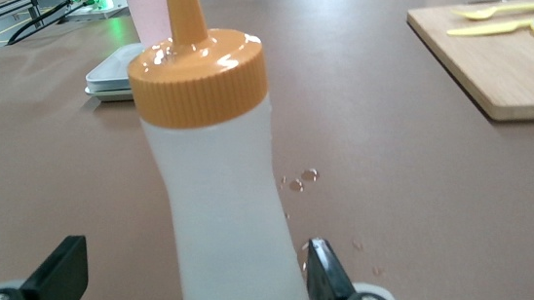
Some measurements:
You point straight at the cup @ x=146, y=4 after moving 8.7 centimeters to the left and 15.5 centimeters up.
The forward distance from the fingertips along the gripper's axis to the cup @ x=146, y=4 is 33.7 centimeters.
